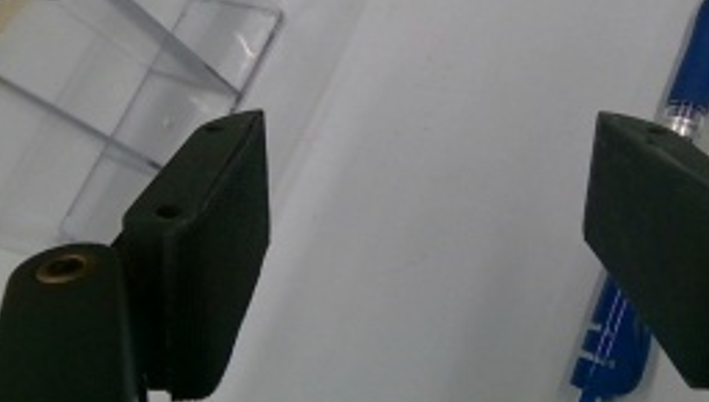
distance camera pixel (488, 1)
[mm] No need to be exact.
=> around 210 mm
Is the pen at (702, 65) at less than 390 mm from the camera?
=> yes
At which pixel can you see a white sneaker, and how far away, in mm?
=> I can't spot any white sneaker.
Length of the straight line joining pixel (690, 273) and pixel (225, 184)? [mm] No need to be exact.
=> around 64 mm
